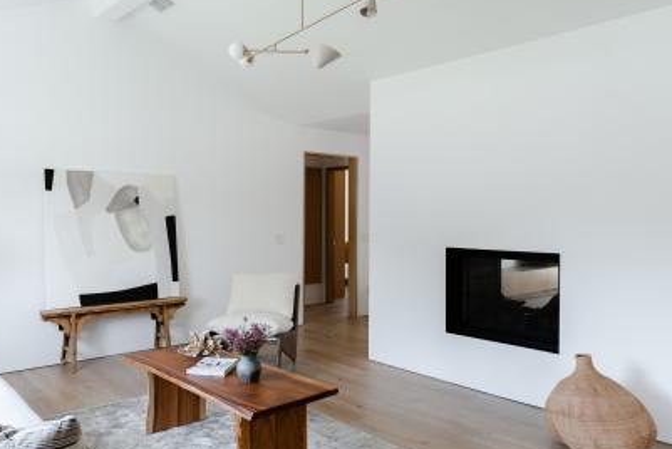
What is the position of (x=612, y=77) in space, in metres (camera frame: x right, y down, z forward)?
(1.70, -0.91, 3.54)

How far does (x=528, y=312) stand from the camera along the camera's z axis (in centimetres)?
401

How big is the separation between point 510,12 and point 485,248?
5.43 feet

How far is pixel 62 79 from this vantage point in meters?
4.83

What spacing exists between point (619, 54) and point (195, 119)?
394 centimetres

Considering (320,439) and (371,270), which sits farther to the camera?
(371,270)

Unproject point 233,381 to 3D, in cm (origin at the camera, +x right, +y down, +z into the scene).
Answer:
(-56, 85, 300)

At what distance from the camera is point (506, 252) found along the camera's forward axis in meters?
4.09

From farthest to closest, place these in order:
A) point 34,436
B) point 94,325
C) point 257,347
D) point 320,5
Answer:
point 94,325, point 320,5, point 257,347, point 34,436

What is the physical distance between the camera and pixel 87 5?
16.1ft

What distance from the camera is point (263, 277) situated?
538 cm

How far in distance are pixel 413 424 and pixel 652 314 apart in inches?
61.6

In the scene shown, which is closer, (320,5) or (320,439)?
(320,439)

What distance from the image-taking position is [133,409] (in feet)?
12.2

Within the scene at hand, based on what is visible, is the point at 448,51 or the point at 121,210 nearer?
the point at 448,51

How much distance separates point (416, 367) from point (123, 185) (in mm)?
3155

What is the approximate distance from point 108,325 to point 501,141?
12.7ft

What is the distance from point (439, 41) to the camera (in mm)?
4176

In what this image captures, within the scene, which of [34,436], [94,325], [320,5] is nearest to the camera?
[34,436]

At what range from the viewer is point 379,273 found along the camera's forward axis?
5006mm

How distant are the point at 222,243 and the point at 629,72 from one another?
4.13 meters

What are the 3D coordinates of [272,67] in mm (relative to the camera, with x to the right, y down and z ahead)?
(-617, -1504, 5283)

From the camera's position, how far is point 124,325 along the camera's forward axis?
530cm
